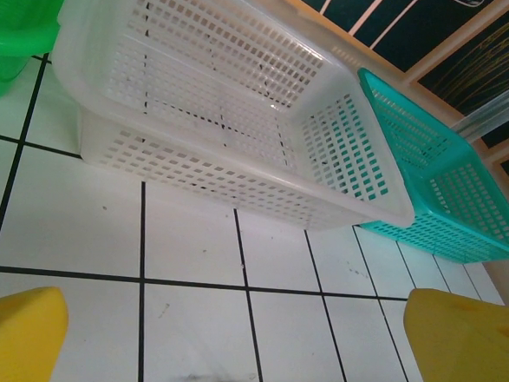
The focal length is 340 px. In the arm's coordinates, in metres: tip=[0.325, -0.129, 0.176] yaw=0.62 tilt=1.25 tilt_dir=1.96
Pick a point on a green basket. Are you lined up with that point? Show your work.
Green basket: at (7, 9)
Where the gripper would land, going straight down: below the picture
Gap right in the picture ≈ -0.153 m
Gap up in the picture ≈ 0.296 m
Picture right, in the arm's axes = (cos(yaw), sin(yaw)) = (cos(0.62), sin(0.62)) = (0.814, 0.581)
Picture up, in the arm's axes = (-sin(yaw), cos(yaw)) = (-0.581, 0.814)
Move = gap right × picture right + gap up × picture up = -0.153 × (0.814, 0.581) + 0.296 × (-0.581, 0.814) = (-0.297, 0.152) m
New position = tip + move = (0.325, -0.129) + (-0.297, 0.152) = (0.028, 0.023) m
Length of the move = √((-0.297)² + 0.152²) = 0.334 m
Lined up (within 0.02 m)? 0.334 ≥ 0.02, so no
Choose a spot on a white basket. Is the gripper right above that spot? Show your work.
White basket: at (207, 100)
Where the gripper would land, going straight down: below the picture
Gap right in the picture ≈ 0.065 m
Gap up in the picture ≈ 0.316 m
Picture right, in the arm's axes = (cos(yaw), sin(yaw)) = (cos(0.62), sin(0.62)) = (0.814, 0.581)
Picture up, in the arm's axes = (-sin(yaw), cos(yaw)) = (-0.581, 0.814)
Move = gap right × picture right + gap up × picture up = 0.065 × (0.814, 0.581) + 0.316 × (-0.581, 0.814) = (-0.131, 0.295) m
New position = tip + move = (0.325, -0.129) + (-0.131, 0.295) = (0.194, 0.166) m
Length of the move = √((-0.131)² + 0.295²) = 0.323 m
Lined up (within 0.02 m)? 0.323 ≥ 0.02, so no
